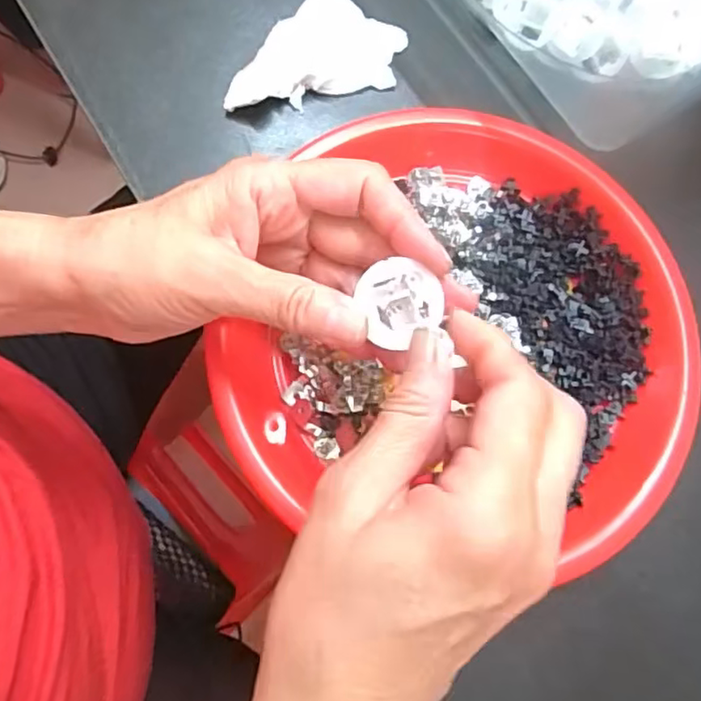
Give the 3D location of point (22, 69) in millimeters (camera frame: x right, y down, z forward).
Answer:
(-596, -513, 1096)

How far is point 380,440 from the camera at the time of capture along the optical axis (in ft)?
0.619

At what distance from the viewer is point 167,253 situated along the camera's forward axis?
0.209 metres

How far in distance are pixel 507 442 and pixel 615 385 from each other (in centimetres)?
15.5

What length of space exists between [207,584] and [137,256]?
387mm

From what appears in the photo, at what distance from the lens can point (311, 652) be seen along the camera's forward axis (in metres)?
0.171

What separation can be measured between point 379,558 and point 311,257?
126mm

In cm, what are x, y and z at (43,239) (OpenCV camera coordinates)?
(-11.2, -4.1, 22.5)

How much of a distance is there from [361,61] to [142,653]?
1.207 ft

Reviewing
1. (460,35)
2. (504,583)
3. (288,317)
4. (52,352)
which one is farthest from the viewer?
(52,352)

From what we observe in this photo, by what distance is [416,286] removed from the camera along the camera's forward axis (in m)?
0.226

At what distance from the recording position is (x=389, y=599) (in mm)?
164

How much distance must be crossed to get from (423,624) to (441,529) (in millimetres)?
24

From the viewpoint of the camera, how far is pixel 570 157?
0.321 m

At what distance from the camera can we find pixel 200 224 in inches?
8.45

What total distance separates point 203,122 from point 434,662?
28.3cm

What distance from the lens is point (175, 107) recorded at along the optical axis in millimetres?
330

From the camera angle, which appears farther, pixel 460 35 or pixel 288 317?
pixel 460 35

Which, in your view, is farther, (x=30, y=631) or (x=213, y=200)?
(x=30, y=631)

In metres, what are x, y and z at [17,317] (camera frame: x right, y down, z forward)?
(-0.133, -0.014, 0.249)

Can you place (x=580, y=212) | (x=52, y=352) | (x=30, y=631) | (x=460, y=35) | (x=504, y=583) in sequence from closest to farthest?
(x=504, y=583) < (x=30, y=631) < (x=580, y=212) < (x=460, y=35) < (x=52, y=352)

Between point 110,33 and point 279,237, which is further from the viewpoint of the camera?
point 110,33

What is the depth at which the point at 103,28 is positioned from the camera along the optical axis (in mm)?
336
